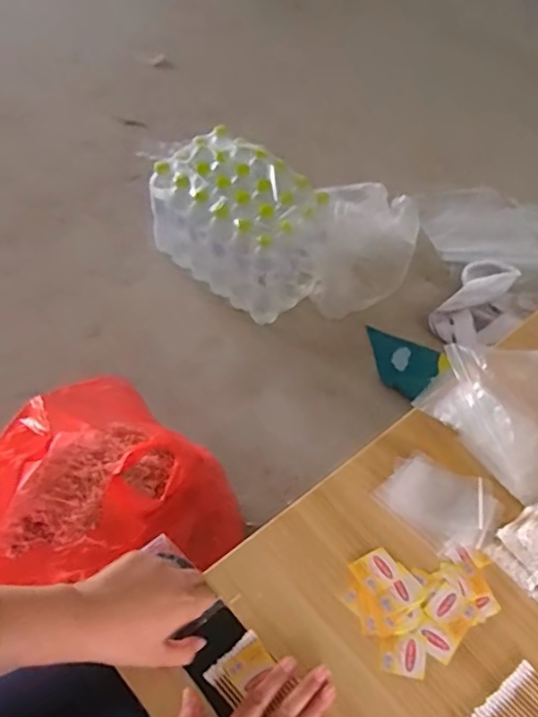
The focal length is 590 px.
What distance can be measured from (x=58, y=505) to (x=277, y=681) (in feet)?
2.045

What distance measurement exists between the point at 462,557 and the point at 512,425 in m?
0.160

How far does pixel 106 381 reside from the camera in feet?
3.440

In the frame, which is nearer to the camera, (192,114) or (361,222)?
(361,222)

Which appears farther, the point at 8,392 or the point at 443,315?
the point at 443,315

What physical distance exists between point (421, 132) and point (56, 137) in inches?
56.10

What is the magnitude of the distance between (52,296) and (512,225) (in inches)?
48.39

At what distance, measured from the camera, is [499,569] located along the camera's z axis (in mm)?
550

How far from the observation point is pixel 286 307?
57.14 inches

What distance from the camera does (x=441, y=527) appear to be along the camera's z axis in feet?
1.885

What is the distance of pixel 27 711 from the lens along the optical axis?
477mm

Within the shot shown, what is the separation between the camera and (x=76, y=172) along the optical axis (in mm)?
1863

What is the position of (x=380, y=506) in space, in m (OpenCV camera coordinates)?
(0.117, 0.156, 0.592)

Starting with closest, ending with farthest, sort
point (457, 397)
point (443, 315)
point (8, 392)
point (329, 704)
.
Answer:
point (329, 704)
point (457, 397)
point (8, 392)
point (443, 315)

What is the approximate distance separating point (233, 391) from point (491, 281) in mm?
723

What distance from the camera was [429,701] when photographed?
1.552 feet

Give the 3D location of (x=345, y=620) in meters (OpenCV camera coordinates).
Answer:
(0.073, 0.249, 0.521)

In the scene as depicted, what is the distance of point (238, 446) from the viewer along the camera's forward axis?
4.114 ft

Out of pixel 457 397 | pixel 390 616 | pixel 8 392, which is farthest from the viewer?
pixel 8 392

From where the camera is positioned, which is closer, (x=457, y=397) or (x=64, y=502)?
(x=457, y=397)

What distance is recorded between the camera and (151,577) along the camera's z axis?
1.538 ft

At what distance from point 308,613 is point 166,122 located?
181.9 cm

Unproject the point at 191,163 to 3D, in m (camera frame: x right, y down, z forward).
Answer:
(-0.171, -0.434, 1.475)
